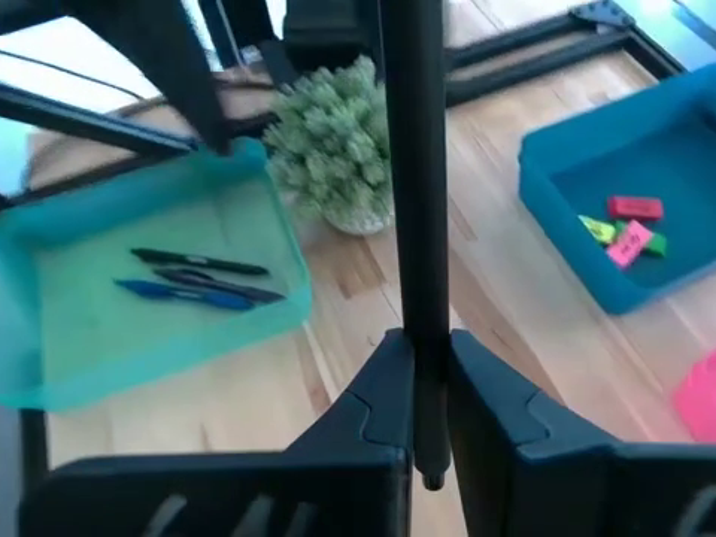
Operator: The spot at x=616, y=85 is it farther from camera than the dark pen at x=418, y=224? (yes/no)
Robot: yes
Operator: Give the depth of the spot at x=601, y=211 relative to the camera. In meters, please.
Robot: Approximately 0.478 m.
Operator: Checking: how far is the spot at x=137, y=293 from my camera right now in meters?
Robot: Depth: 0.473 m.
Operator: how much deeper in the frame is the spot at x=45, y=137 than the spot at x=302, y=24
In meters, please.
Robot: The gap is 0.184 m.
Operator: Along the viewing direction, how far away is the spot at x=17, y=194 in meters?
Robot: It's about 0.546 m away.
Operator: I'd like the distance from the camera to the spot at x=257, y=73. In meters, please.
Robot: The spot at x=257, y=73 sits about 0.621 m away.
